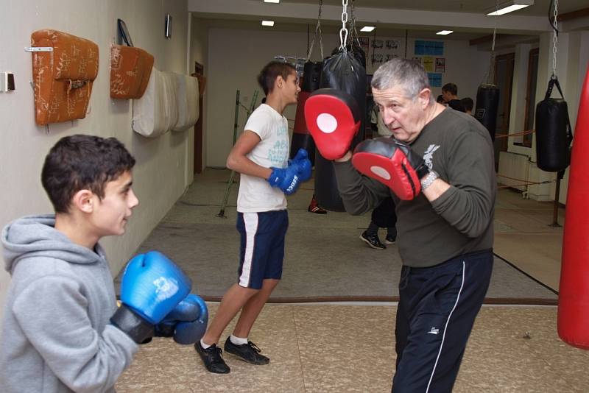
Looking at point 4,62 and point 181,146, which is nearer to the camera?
point 4,62

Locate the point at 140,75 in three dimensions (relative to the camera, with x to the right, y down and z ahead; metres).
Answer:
(-1.01, -0.80, 4.38)

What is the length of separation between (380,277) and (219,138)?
8.11 meters

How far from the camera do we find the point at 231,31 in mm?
12117

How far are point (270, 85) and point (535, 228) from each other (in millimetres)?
4929

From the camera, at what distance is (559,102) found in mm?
5062

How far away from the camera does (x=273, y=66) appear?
3.10 m

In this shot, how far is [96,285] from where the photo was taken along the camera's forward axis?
1339 millimetres

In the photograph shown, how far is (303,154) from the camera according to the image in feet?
10.7

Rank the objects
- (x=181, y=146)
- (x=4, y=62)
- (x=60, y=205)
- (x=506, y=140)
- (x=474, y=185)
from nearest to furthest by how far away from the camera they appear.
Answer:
(x=60, y=205)
(x=474, y=185)
(x=4, y=62)
(x=181, y=146)
(x=506, y=140)

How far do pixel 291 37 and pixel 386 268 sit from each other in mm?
8023

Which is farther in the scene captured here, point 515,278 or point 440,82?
point 440,82

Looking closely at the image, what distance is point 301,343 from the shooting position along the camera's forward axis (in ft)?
11.2

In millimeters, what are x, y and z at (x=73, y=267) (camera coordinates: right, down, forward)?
(-431, 139, 1294)

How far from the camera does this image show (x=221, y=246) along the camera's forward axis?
18.5 ft

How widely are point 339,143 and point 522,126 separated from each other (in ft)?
30.4

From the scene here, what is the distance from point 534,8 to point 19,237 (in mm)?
7871

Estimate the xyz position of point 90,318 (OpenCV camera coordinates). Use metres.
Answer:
(-0.41, 0.24, 1.32)

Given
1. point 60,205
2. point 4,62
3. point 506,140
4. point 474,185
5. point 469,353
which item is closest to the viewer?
point 60,205

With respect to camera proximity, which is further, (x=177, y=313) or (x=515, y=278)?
(x=515, y=278)

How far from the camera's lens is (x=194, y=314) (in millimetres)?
1507

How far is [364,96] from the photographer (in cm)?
292

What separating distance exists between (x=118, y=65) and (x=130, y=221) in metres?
1.33
